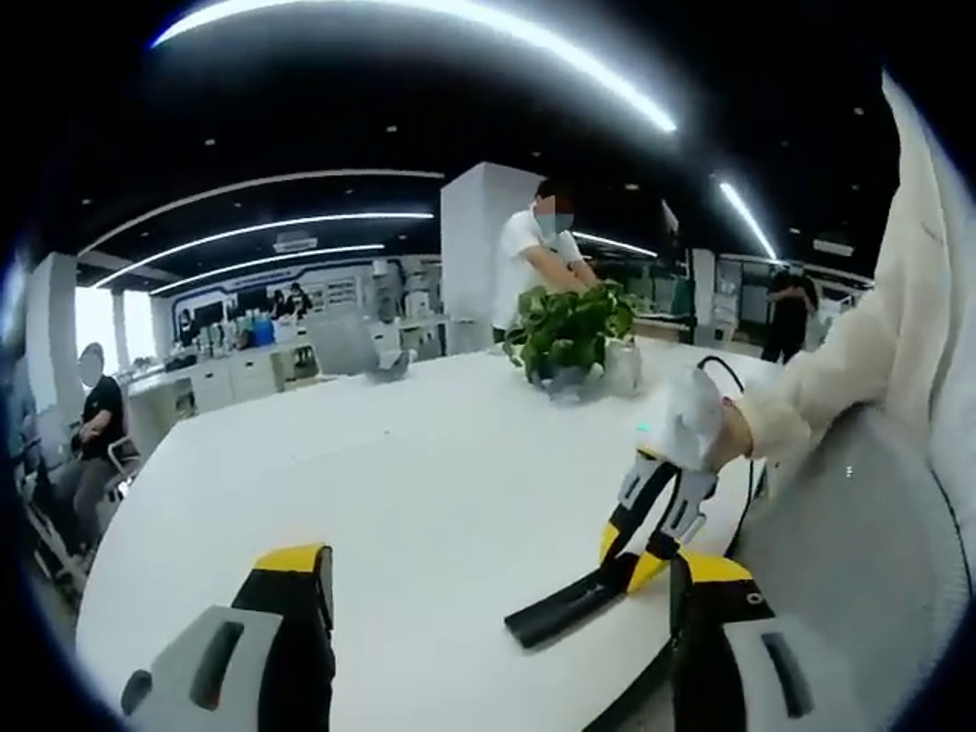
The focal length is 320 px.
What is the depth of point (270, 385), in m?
2.016
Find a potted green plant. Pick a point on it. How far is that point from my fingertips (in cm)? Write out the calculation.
Where the fingertips would meet: at (498, 515), depth ≈ 12.4 cm
Potted green plant: at (560, 334), depth ≈ 80.2 cm
Ahead = object depth - fingertip depth = 80.2 - 12.4 = 67.8 cm
Right of the fingertips ≈ 14.5 cm
Down from the fingertips ≈ -19.3 cm
Distance = √(ahead² + right² + down²) = √(67.8² + 14.5² + (-19.3)²) = 72.0 cm
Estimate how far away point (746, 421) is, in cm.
22.8
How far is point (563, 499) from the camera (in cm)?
39.6
